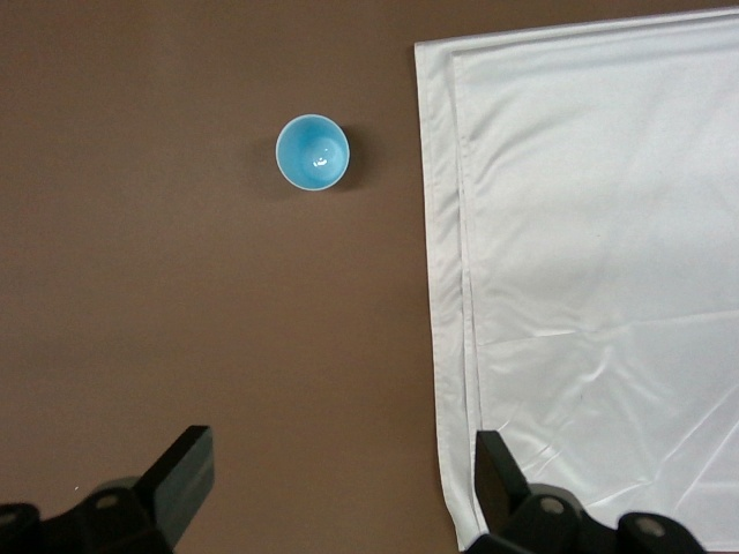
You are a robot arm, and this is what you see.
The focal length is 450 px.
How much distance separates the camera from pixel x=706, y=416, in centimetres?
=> 58.7 centimetres
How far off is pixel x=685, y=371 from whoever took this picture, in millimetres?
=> 576 millimetres
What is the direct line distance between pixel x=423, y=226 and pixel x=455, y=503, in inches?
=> 15.1 inches
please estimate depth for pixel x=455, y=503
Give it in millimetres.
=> 614 millimetres
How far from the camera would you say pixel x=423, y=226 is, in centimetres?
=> 55.2 centimetres
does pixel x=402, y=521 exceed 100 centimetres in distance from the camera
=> no
